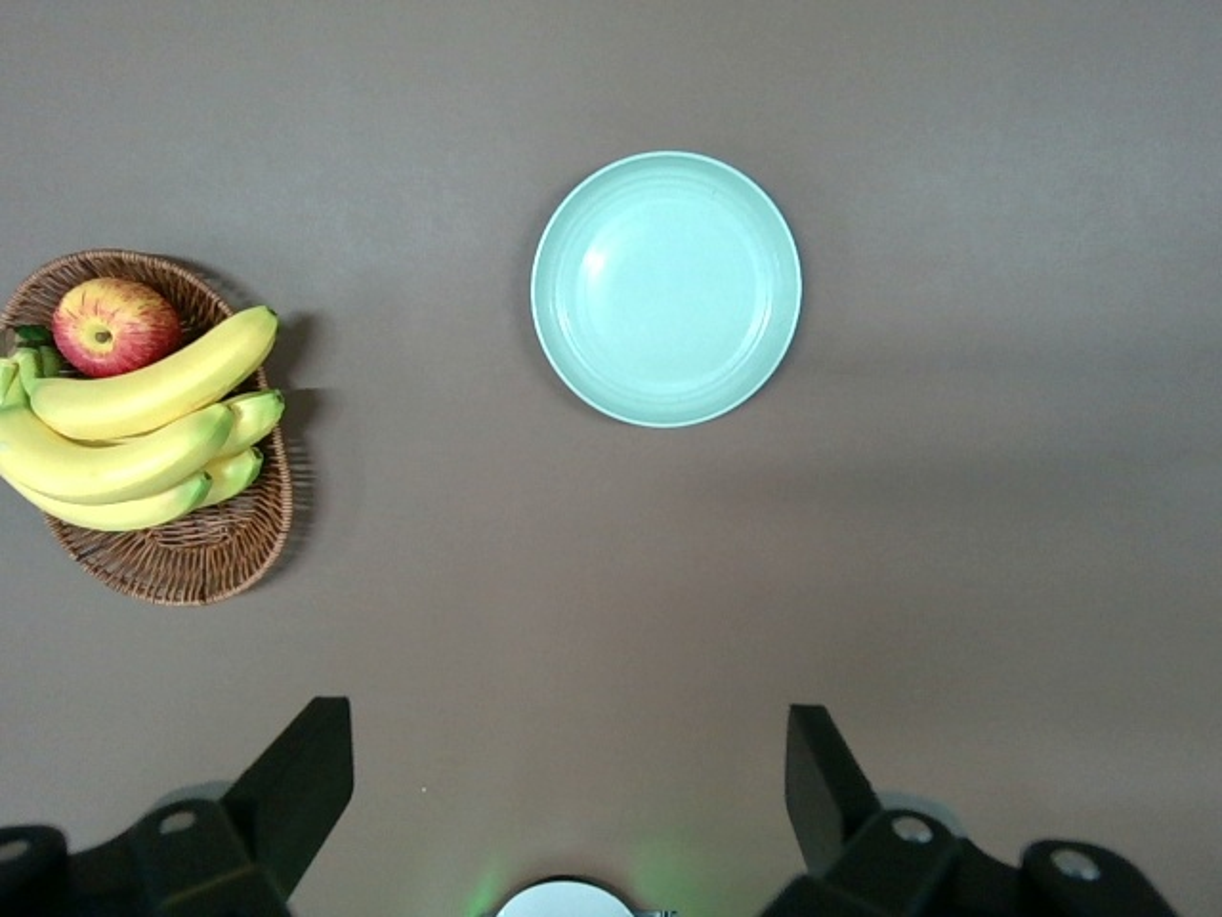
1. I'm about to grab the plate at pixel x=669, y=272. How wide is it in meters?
0.199 m
